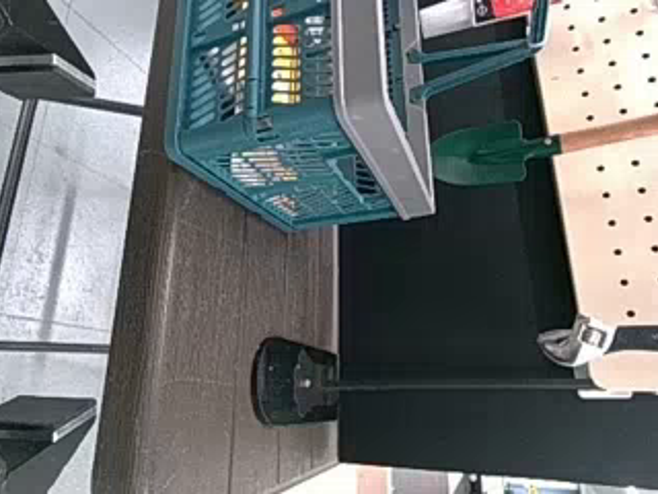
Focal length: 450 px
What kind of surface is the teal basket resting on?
It is resting on a dark brown, wood-grain surface.
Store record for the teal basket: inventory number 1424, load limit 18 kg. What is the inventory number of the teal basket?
1424
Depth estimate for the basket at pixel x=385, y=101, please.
Roughly 0.235 m.
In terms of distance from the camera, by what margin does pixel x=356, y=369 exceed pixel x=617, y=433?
It's 0.111 m deeper.
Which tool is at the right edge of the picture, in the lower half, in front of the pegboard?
An adjustable wrench
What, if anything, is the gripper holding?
The gripper isn't holding anything.
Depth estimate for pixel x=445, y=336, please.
Pixel x=445, y=336 sits about 0.498 m away.
